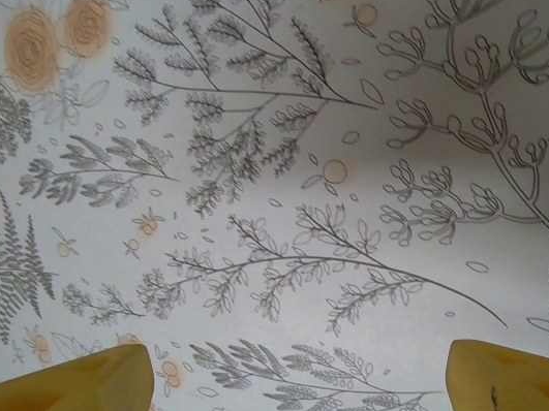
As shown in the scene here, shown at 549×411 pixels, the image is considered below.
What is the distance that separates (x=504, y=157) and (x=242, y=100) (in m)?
0.097

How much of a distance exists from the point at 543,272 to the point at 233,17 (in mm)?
143

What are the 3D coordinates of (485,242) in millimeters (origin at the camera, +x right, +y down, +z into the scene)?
(70, 12, 129)

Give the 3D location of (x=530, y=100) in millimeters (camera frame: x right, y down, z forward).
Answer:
(78, -32, 118)

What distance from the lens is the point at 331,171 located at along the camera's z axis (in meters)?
0.150

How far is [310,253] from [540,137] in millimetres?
87

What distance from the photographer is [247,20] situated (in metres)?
0.156

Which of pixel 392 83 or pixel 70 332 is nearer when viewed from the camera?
pixel 392 83

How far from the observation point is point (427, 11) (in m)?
0.127

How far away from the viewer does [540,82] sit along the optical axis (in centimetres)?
11.6

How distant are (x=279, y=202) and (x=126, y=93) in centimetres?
9.0

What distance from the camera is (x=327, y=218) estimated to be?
15.3cm

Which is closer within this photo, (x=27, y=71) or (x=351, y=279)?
(x=351, y=279)

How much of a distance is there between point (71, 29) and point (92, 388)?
183mm

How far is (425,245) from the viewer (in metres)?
0.138

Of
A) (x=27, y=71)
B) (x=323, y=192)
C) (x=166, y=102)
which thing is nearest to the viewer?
(x=323, y=192)

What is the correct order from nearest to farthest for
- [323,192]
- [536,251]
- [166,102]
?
[536,251]
[323,192]
[166,102]

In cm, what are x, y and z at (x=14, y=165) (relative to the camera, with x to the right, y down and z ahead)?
(-14.5, -2.2, 23.1)

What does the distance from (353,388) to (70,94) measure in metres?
0.189

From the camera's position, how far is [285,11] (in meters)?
0.148

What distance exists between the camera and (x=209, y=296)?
0.184 m

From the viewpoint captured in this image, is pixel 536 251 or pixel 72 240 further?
pixel 72 240

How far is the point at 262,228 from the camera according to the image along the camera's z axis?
166mm
